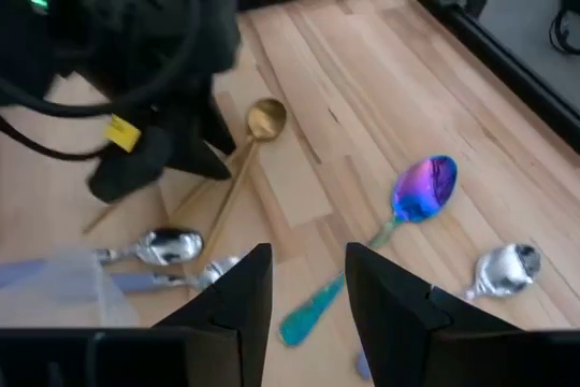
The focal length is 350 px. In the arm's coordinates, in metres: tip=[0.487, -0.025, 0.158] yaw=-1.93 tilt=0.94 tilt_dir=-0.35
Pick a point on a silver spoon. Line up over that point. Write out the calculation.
Silver spoon: at (509, 267)
Where the gripper would land: (296, 349)
Error right in the picture ≈ 0.160 m
Error up in the picture ≈ 0.054 m
Picture right, in the arm's axes = (cos(yaw), sin(yaw)) = (cos(-1.93), sin(-1.93)) = (-0.352, -0.936)
Picture up, in the arm's axes = (-sin(yaw), cos(yaw)) = (0.936, -0.352)
Move = error right * picture right + error up * picture up = 0.160 * (-0.352, -0.936) + 0.054 * (0.936, -0.352) = (-0.006, -0.169) m
New position = tip + move = (0.487, -0.025) + (-0.006, -0.169) = (0.481, -0.194) m
Length of the move = sqrt((-0.006)^2 + (-0.169)^2) = 0.169 m
Already lined up (within 0.02 m)? 0.169 >= 0.02, so no
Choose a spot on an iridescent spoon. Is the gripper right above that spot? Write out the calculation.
Iridescent spoon: at (423, 189)
Where the gripper would land: (296, 349)
Error right in the picture ≈ 0.106 m
Error up in the picture ≈ 0.118 m
Picture right, in the arm's axes = (cos(yaw), sin(yaw)) = (cos(-1.93), sin(-1.93)) = (-0.352, -0.936)
Picture up, in the arm's axes = (-sin(yaw), cos(yaw)) = (0.936, -0.352)
Move = error right * picture right + error up * picture up = 0.106 * (-0.352, -0.936) + 0.118 * (0.936, -0.352) = (0.073, -0.141) m
New position = tip + move = (0.487, -0.025) + (0.073, -0.141) = (0.560, -0.166) m
Length of the move = sqrt(0.073^2 + (-0.141)^2) = 0.159 m
Lined up (within 0.02 m)? 0.159 >= 0.02, so no
